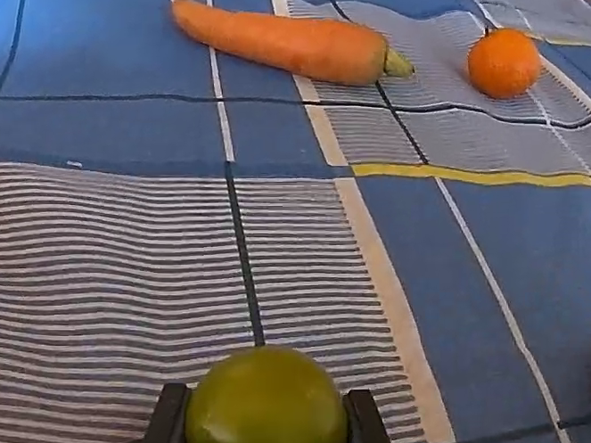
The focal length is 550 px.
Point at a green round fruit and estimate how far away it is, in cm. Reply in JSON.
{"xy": [266, 424], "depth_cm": 9.9}
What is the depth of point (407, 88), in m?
0.25
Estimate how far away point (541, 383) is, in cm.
14.3
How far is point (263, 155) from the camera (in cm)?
20.0
